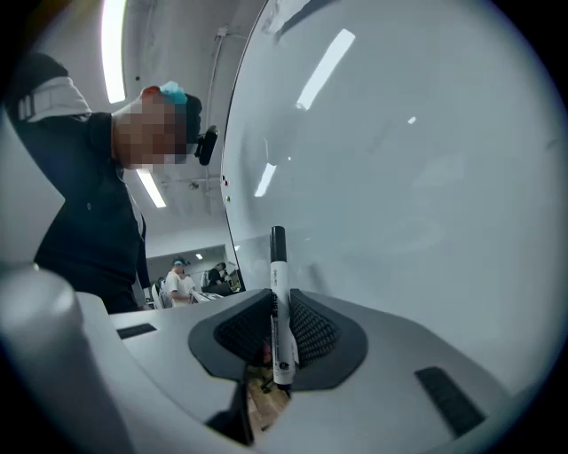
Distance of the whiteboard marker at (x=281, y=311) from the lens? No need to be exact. about 4 in
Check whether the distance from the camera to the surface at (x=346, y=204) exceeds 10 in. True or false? false
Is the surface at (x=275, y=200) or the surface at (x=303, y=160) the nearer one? the surface at (x=303, y=160)
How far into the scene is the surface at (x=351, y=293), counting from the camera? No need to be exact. about 5 in
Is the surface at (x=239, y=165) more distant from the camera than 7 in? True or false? true
